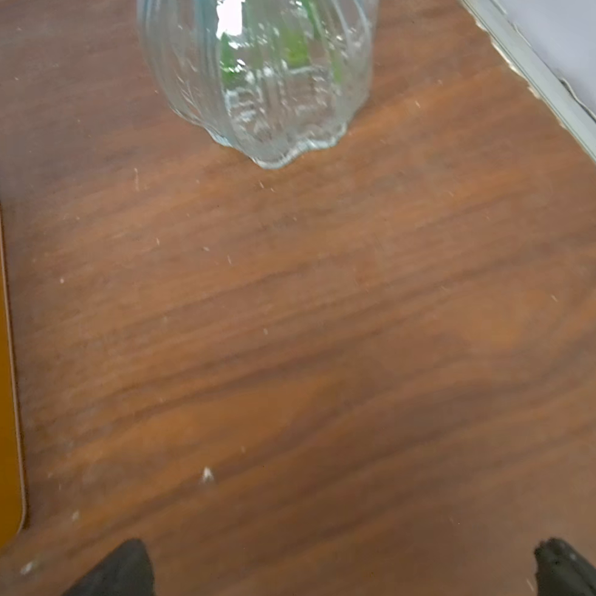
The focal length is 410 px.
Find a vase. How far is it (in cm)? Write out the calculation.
Position in the image: (257, 48)
Edge pixels: (153, 74), (370, 74)
Size in the image = 370 - 153 = 217 px
Physical size ~ 10.3 cm
Depth = focal length * physical size / size in the image = 410 * 10.3 / 217 = 19.5 cm
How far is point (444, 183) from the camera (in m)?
0.215
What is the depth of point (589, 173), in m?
0.213
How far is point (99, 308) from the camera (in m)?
0.197
